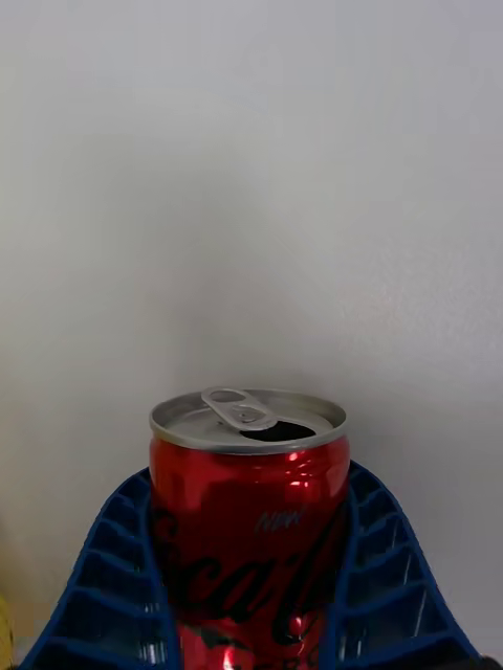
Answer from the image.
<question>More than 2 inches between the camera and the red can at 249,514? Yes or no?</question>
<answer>yes</answer>
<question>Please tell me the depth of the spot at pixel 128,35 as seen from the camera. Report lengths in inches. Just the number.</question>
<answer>5.6</answer>
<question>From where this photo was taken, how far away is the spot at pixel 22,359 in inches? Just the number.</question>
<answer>6.1</answer>
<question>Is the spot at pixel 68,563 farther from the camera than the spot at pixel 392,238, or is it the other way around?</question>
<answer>spot at pixel 68,563</answer>
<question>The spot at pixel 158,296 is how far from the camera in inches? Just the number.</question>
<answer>5.8</answer>
